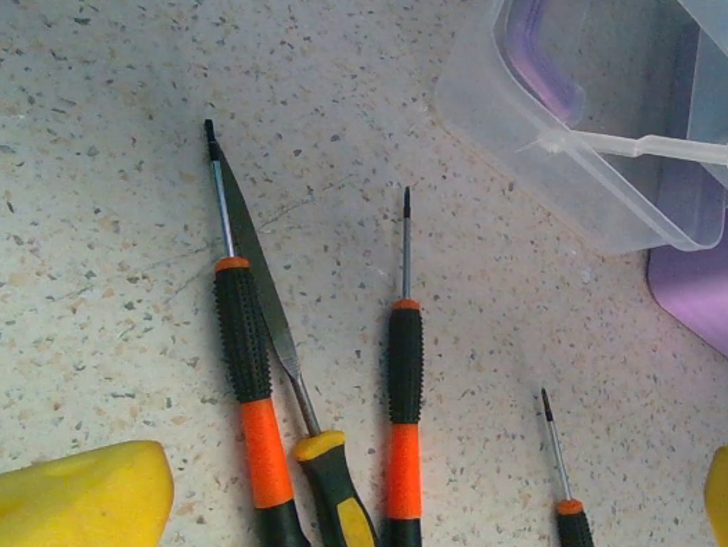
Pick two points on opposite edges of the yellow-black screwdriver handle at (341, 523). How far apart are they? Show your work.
Actual span ≈ 1.5 cm
Endpoints: (322, 530), (368, 515)
Span in pixels = sqrt((368 - 322)^2 + (530 - 515)^2) = 48 px
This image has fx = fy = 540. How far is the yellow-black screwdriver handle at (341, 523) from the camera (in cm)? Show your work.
Depth = focal length * actual span / span in pixels = 540 * 1.5 / 48 = 16.9 cm
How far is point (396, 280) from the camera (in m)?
0.22
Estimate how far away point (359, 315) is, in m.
0.21
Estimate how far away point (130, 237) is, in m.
0.17
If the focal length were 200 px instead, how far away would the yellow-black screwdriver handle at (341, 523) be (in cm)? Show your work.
Depth = focal length * actual span / span in pixels = 200 * 1.5 / 48 = 6.2 cm
